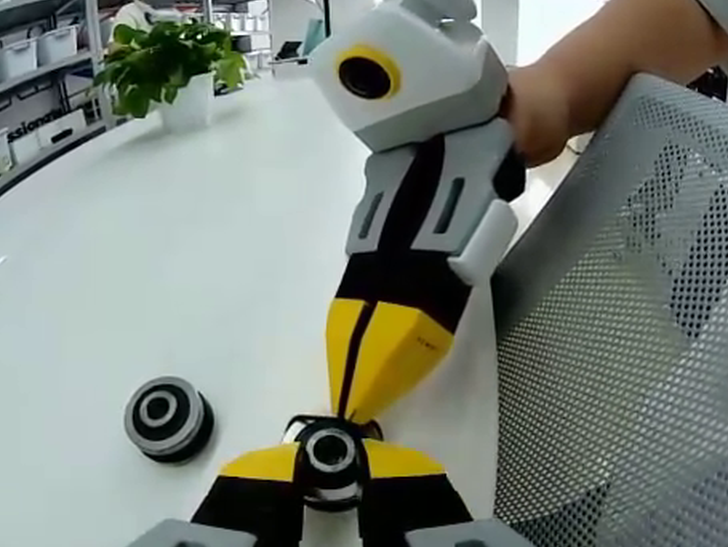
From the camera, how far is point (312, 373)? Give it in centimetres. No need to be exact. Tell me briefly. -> The camera is 17 cm from point (312, 373).
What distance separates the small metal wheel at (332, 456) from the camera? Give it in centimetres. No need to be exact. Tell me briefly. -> Looks like 12 cm.
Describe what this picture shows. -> A gripper's yellow-tipped jaws hold a round black and silver part on a white table while a second, hand-held gripper reaches toward it, with another round part to the left, a potted plant and shelves behind, and a grey mesh surface on the right.
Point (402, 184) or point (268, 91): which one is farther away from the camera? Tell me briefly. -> Farther: point (268, 91)
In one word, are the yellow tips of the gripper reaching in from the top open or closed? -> Closed
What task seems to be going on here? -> Two grippers with yellow tips are handling a small round black and silver part at a white table.
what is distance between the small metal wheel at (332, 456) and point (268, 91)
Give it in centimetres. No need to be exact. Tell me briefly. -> Around 125 cm.
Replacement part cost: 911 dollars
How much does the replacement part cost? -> The replacement part costs 911 dollars.
